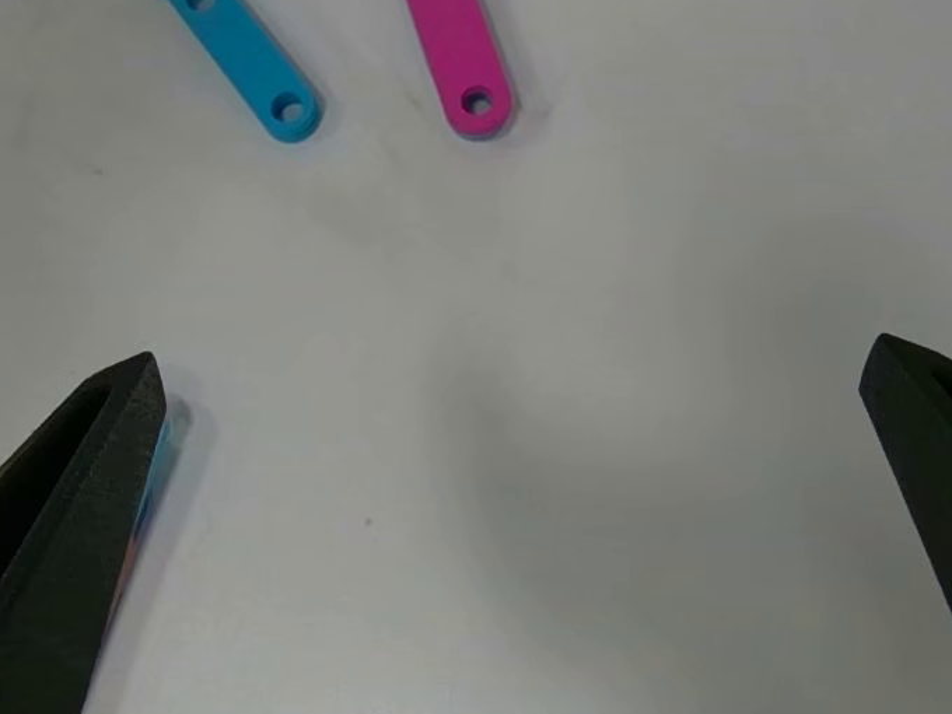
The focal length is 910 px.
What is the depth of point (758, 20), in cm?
26.8
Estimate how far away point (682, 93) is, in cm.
26.7
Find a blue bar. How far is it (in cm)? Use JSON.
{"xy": [212, 13], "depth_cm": 28.4}
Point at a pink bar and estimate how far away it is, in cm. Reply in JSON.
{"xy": [443, 13], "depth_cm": 26.8}
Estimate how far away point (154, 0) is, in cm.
29.7
